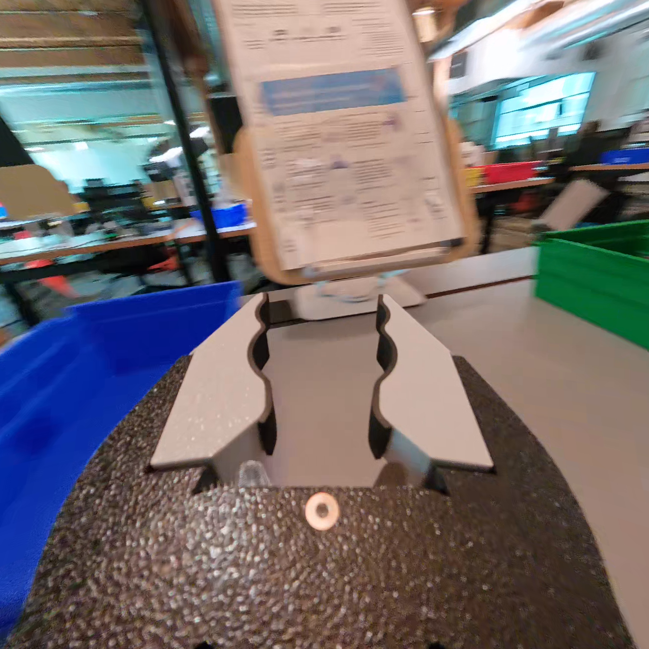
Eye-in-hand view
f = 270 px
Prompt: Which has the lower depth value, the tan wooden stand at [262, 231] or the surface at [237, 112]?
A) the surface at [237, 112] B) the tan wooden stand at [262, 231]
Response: B)

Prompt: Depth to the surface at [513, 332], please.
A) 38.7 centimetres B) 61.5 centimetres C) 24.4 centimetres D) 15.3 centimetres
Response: A)

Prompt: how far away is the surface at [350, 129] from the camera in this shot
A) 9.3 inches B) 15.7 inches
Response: B)

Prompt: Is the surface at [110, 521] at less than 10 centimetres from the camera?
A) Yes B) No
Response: A)

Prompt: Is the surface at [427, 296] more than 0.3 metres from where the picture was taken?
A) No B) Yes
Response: B)

